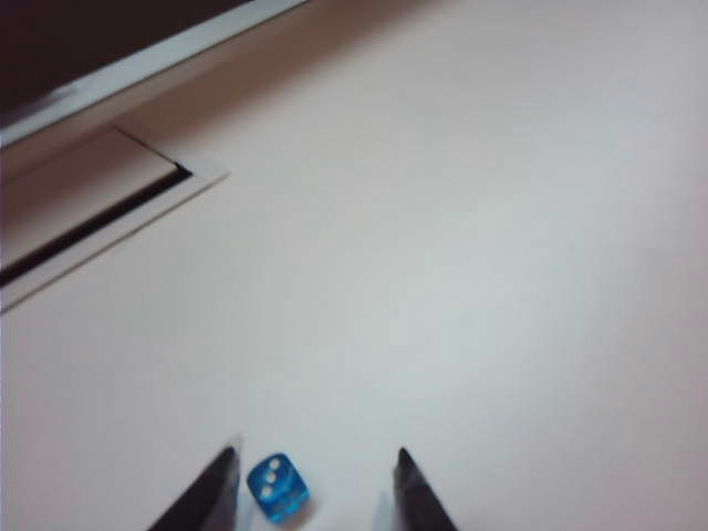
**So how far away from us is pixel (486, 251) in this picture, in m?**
0.183

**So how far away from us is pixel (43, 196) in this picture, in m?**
0.257

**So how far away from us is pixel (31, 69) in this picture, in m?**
0.288

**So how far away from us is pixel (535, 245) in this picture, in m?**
0.182

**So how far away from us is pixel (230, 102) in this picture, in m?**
0.304

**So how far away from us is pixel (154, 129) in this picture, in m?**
0.291

